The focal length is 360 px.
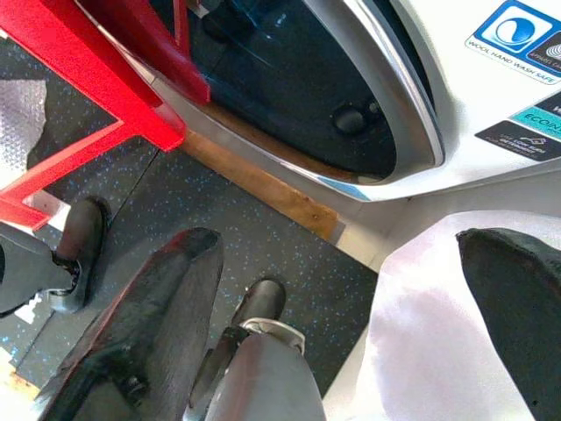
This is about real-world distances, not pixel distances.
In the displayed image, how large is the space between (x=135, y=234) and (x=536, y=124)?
621 millimetres

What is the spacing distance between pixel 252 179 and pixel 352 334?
1.171 ft

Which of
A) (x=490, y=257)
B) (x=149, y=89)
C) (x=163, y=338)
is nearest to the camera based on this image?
(x=163, y=338)

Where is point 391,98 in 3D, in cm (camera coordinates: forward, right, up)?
(20.9, 6.5, 6.3)

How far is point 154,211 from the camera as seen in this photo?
65.5 cm

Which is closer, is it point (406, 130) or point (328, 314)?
point (406, 130)

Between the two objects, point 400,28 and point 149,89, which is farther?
point 149,89

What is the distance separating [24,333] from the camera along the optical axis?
0.650 meters

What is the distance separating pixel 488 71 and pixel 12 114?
78.3cm

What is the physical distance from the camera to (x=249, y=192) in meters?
0.663

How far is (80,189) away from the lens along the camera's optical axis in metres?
0.656

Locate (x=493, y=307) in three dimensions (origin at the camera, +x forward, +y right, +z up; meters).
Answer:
(0.087, 0.053, -0.025)

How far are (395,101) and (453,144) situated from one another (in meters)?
0.099

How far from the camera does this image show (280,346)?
0.296 metres

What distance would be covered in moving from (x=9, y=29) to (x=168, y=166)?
1.173ft

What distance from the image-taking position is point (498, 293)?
84 millimetres

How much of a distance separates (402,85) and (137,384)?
0.598ft

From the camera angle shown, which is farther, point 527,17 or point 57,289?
point 57,289

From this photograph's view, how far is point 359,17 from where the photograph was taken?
16.3 centimetres

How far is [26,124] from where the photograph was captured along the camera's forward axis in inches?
26.06

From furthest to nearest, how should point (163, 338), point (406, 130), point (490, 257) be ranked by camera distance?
point (406, 130) > point (490, 257) > point (163, 338)

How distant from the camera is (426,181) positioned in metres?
0.384

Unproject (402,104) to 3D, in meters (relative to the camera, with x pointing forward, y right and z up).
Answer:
(0.207, 0.071, 0.059)
